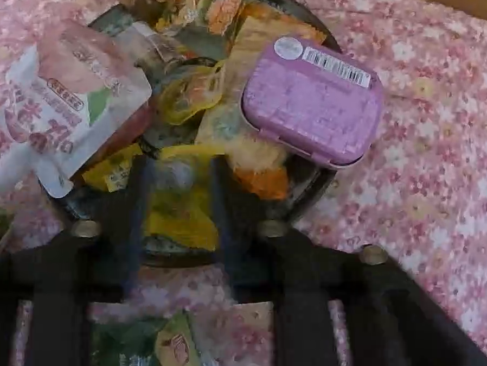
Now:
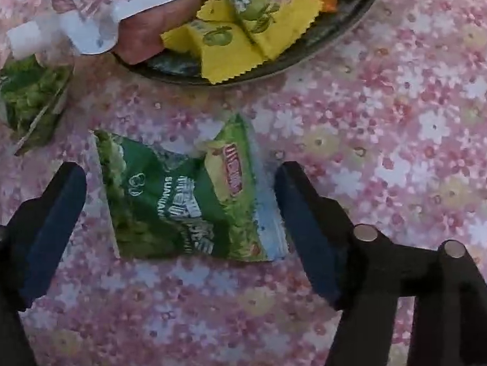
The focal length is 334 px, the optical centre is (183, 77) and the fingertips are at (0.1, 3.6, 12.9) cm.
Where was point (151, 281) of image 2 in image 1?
out of view
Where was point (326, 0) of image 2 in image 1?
[277, 184]
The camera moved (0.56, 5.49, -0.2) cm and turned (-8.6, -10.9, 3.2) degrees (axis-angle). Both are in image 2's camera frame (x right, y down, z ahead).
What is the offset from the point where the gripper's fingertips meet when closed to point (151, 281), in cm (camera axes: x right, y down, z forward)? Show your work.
Match in image 1: out of view, so can't triangulate
Depth by eye: about 12.0 cm
Right of the camera: about -1.3 cm
Down from the camera: about 8.5 cm
Offset = (right, down, depth) - fingertips = (-1.3, 8.5, 12.0) - (0.1, 3.6, 12.9) = (-1.4, 4.9, -0.9) cm
Between the fingers? no
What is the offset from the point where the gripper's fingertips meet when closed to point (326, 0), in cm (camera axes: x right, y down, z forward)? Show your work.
Match in image 1: (277, 184)
Lens distortion: too large to triangulate
Depth by eye: about 12.6 cm
Right of the camera: about 5.9 cm
Down from the camera: about -3.2 cm
Offset = (right, down, depth) - fingertips = (5.9, -3.2, 12.6) - (0.1, 3.6, 12.9) = (5.8, -6.8, -0.3) cm
Between the fingers? no
